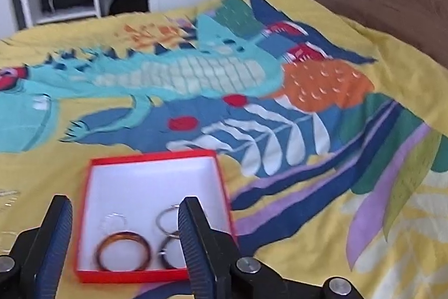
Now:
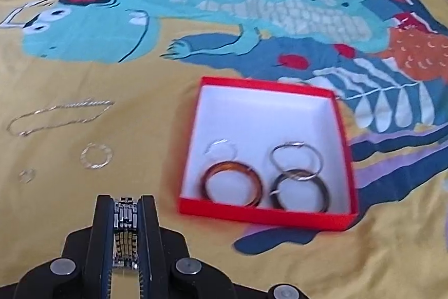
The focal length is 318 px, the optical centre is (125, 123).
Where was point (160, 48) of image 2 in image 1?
[59, 132]
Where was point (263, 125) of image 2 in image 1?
[150, 193]
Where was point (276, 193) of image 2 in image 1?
[163, 254]
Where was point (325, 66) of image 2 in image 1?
[214, 121]
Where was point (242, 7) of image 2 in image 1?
[137, 75]
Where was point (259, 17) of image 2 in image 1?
[151, 84]
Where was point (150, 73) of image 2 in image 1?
[50, 159]
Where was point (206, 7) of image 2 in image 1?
[102, 82]
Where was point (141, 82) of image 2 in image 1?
[42, 169]
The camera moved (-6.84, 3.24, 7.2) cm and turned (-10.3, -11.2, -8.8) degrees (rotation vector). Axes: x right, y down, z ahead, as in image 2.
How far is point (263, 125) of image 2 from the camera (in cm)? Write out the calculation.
Same point in image 1: (150, 193)
Lens distortion: too large to triangulate
Depth ≈ 41.5 cm
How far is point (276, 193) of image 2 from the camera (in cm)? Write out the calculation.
Same point in image 1: (163, 254)
Lens distortion: too large to triangulate
Depth ≈ 33.1 cm
